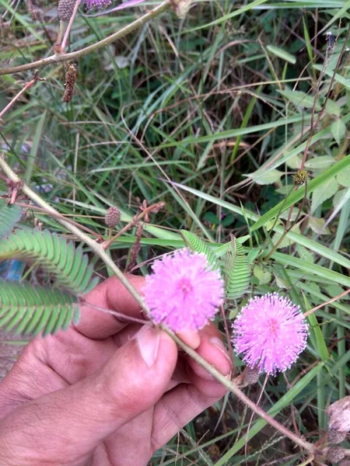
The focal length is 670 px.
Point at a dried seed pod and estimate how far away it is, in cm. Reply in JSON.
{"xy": [69, 83], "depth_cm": 25.1}
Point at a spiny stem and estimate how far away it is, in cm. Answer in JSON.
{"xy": [241, 394], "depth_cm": 21.1}
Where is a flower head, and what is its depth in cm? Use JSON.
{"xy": [183, 291], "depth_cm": 19.4}
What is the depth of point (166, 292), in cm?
19.4
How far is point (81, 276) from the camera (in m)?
0.201
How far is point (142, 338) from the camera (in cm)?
21.0
